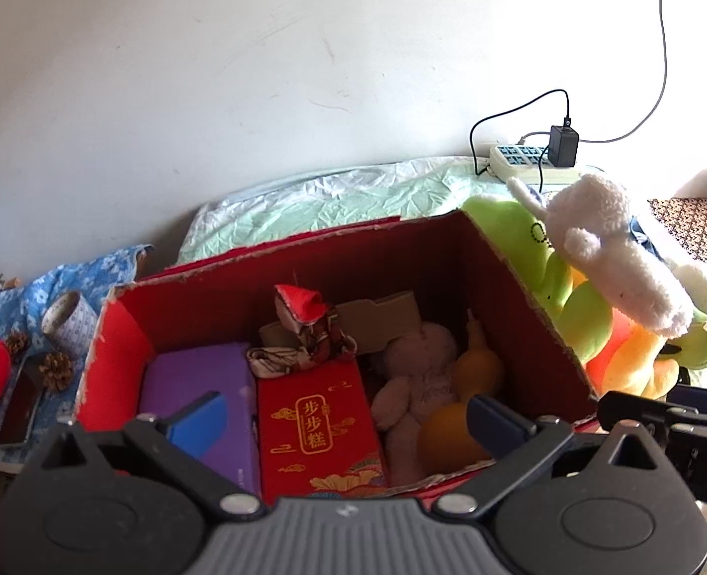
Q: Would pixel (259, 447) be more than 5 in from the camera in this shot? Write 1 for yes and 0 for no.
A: 1
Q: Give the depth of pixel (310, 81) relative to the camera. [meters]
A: 0.515 m.
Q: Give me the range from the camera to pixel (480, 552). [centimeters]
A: 4.4 cm.
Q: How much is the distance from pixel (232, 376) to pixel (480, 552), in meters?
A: 0.239 m.
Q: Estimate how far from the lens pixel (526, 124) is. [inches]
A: 23.5 in.
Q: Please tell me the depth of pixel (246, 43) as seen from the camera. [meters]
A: 0.456 m.
